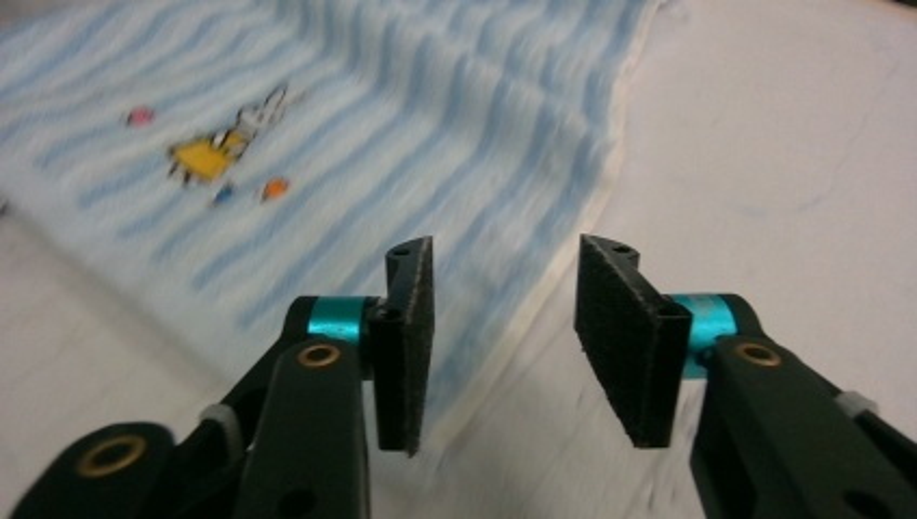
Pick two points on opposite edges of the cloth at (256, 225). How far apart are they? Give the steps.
Actual span ≈ 17.9 cm
Endpoints: (42, 225), (589, 225)
Span in the image = 589 − 42 = 547 px
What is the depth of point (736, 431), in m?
0.060
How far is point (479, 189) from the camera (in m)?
0.168
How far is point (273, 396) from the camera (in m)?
0.060
